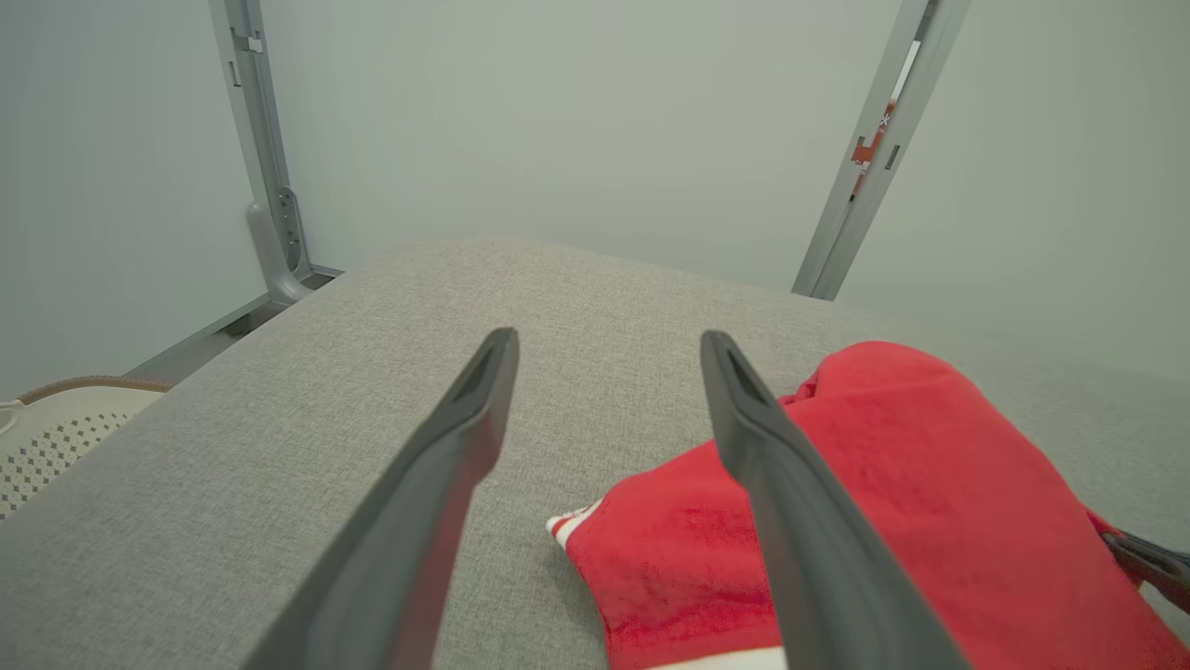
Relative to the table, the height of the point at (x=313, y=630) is 14.4 centimeters.
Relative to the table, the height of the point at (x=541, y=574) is 0.0 centimeters.
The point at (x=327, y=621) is 14.4 centimeters above the table.
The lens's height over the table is 20.4 centimeters.
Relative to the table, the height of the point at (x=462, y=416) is 14.2 centimeters.
